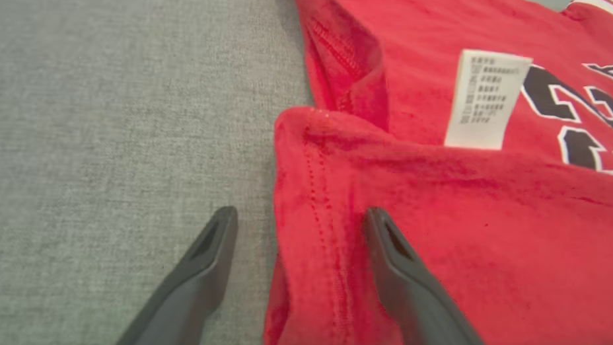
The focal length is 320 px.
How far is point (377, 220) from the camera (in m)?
0.098
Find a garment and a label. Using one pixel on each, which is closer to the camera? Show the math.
Garment: pixel (556, 225), depth ≈ 12.4 cm
Label: pixel (491, 72), depth ≈ 10.1 cm
Compare the depths: 10.1 < 12.4
Closer to the camera: label
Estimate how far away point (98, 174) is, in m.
0.109
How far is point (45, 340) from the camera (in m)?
0.082
